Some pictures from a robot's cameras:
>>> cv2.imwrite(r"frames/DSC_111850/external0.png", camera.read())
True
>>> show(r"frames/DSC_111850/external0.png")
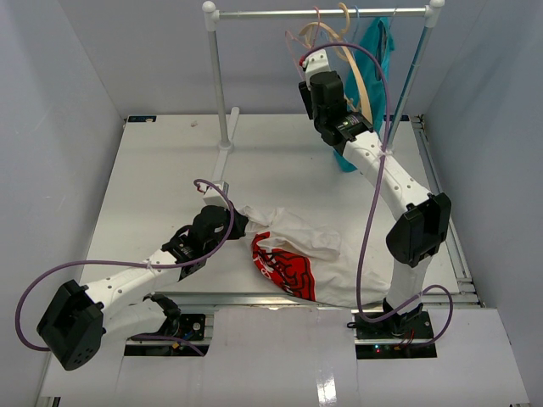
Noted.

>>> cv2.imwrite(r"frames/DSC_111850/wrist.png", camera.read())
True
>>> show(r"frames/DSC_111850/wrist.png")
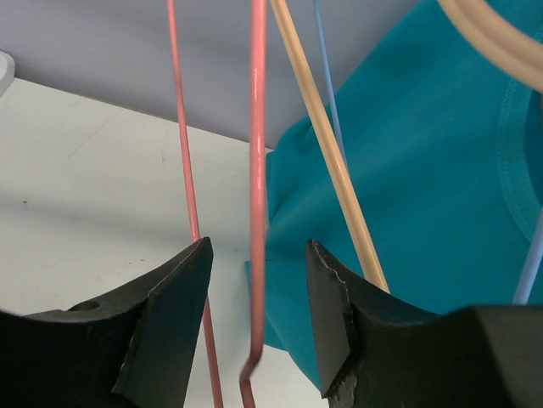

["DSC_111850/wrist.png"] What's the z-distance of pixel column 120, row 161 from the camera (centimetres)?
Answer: 45.3
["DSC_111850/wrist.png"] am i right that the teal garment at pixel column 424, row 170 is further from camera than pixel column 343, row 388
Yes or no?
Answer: yes
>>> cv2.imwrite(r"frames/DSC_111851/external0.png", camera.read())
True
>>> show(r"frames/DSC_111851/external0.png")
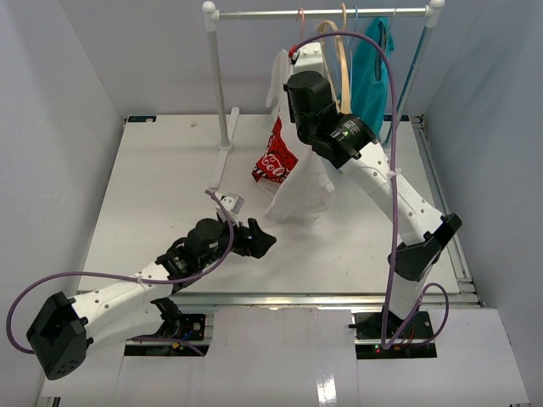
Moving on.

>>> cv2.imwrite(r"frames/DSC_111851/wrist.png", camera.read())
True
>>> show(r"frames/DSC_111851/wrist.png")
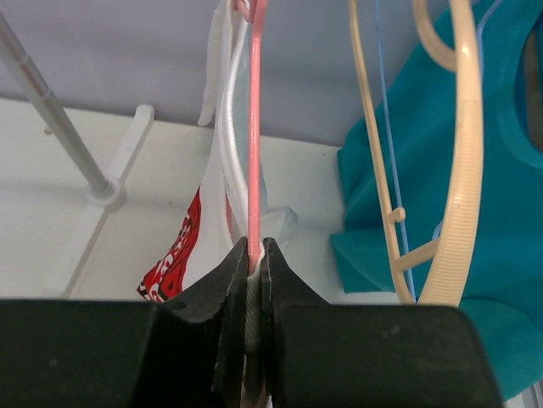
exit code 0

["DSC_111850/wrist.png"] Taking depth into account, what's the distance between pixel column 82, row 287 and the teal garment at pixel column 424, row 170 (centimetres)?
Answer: 38.3
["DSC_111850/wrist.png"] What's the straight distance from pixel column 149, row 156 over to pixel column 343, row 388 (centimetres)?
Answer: 45.2
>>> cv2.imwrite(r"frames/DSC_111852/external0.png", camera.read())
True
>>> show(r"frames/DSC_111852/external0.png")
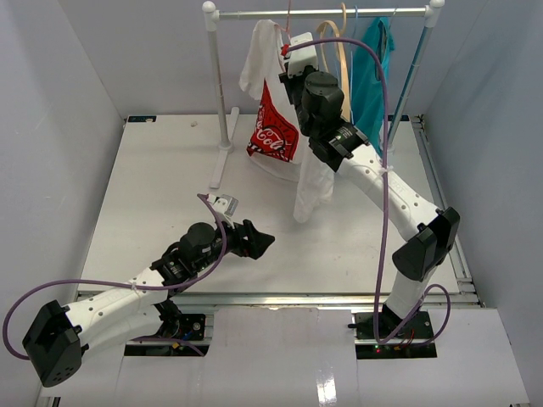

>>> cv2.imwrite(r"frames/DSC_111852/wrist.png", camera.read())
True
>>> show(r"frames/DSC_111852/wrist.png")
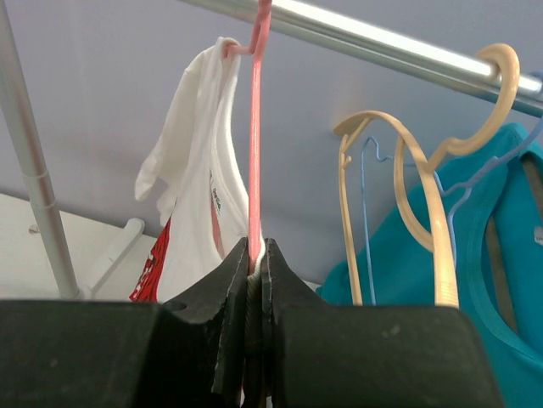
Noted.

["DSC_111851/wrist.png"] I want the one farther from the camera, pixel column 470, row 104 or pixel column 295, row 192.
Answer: pixel column 295, row 192
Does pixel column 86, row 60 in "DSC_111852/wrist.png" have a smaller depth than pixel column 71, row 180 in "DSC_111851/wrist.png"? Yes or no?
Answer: yes
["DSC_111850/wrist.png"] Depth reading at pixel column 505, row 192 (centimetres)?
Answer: 18.5
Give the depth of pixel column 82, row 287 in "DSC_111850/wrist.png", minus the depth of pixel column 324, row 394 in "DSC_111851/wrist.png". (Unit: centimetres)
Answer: 35.8
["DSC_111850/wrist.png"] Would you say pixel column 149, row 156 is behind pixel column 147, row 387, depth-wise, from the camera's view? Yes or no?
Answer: yes
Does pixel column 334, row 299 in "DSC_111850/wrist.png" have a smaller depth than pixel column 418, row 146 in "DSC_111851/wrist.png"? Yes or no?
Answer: yes
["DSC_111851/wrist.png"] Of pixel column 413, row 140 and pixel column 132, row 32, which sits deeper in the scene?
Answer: pixel column 132, row 32
